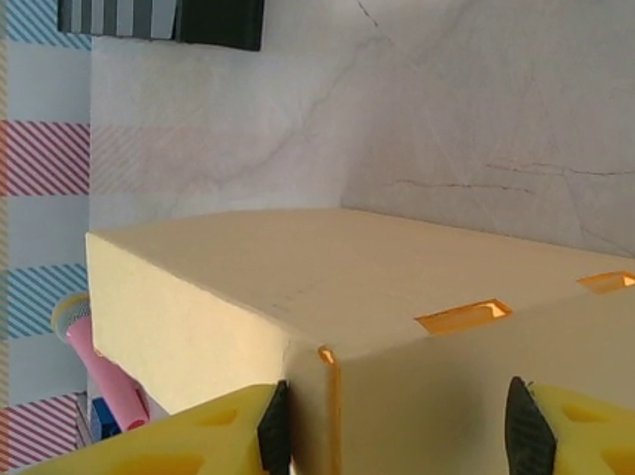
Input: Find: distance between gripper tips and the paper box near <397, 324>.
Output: Distance is 1.5 cm.
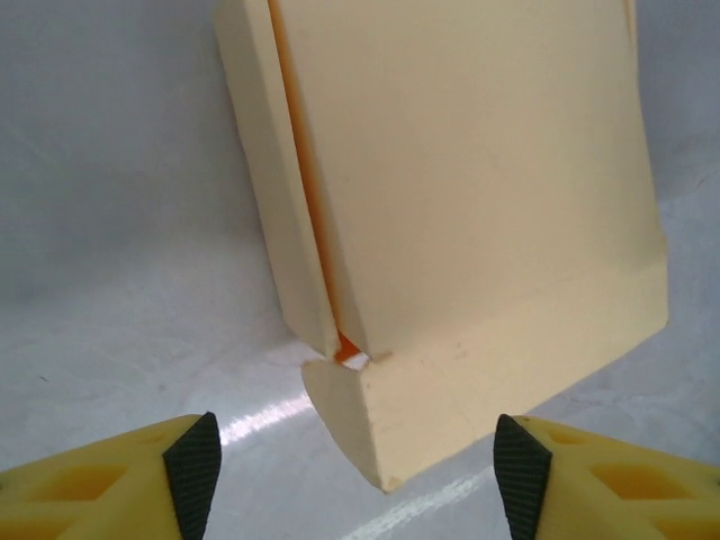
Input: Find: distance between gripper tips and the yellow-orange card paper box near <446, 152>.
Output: Distance is 8.0 cm.
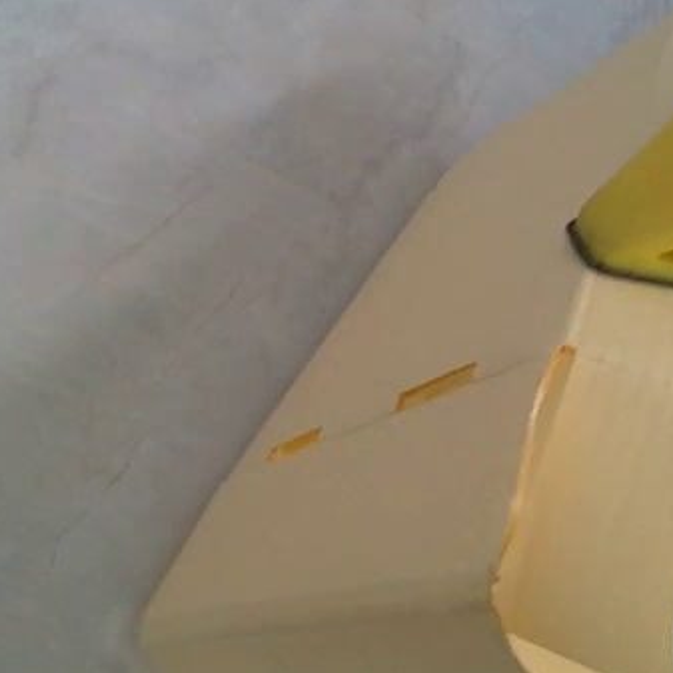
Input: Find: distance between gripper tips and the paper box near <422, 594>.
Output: Distance is 2.5 cm.
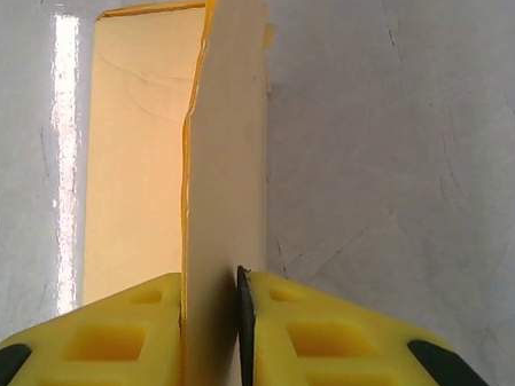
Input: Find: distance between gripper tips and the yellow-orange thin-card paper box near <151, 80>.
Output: Distance is 5.4 cm.
